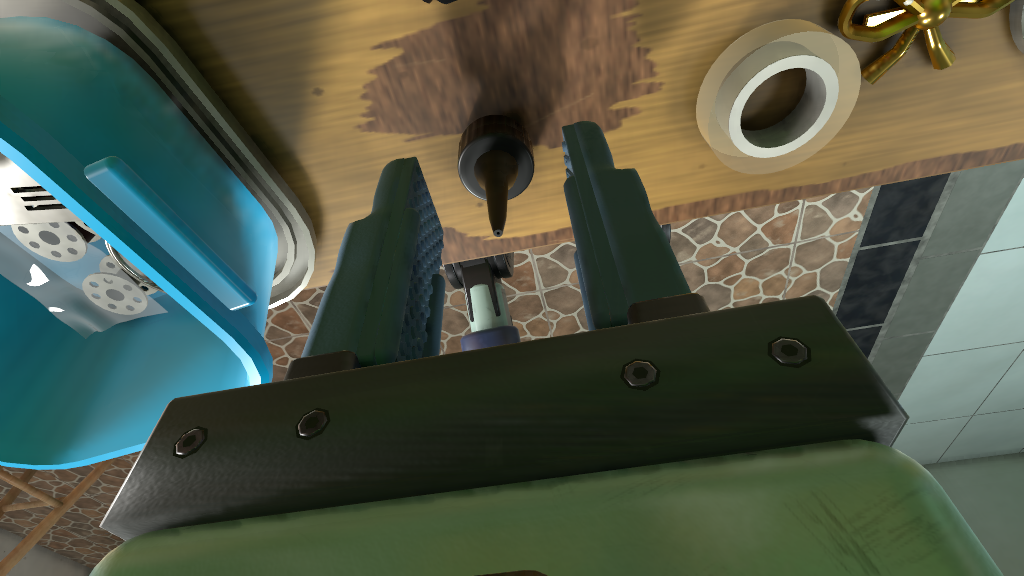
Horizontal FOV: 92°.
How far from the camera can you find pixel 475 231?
7.43 inches

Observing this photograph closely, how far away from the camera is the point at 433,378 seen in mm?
68

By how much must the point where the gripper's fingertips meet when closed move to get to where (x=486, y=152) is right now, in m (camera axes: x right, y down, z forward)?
(-0.004, -0.010, 0.001)

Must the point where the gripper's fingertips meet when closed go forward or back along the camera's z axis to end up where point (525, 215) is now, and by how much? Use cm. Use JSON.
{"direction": "forward", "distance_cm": 3.4}

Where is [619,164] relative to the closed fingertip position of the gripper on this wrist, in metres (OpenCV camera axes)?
(0.041, -0.011, 0.022)

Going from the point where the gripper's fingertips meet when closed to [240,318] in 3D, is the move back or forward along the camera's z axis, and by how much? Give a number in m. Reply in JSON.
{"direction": "back", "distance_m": 0.020}

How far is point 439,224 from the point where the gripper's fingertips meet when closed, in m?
0.023

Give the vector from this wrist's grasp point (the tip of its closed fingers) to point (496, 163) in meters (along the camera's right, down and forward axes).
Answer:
(0.000, -0.005, -0.001)

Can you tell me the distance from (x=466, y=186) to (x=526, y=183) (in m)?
0.019

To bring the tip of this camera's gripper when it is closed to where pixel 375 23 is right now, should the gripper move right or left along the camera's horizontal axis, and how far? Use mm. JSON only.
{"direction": "left", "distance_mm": 34}

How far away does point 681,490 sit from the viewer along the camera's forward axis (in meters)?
0.050

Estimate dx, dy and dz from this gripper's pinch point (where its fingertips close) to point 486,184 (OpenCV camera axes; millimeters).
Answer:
(-3, 1, -3)

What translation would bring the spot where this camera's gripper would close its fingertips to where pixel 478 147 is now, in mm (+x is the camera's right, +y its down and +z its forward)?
(-6, -11, 0)

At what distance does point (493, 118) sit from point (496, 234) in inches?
1.80

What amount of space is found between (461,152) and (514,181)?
1.8 cm

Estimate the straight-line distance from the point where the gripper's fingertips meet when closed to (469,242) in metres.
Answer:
0.046

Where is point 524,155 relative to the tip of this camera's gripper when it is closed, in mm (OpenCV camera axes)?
(8, -9, 3)

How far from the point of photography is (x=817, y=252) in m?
1.201

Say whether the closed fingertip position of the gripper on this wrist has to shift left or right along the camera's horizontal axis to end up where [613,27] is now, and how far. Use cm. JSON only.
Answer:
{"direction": "right", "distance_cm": 3.3}

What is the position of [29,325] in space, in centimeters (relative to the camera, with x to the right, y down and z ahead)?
(-17.5, 1.4, 18.1)
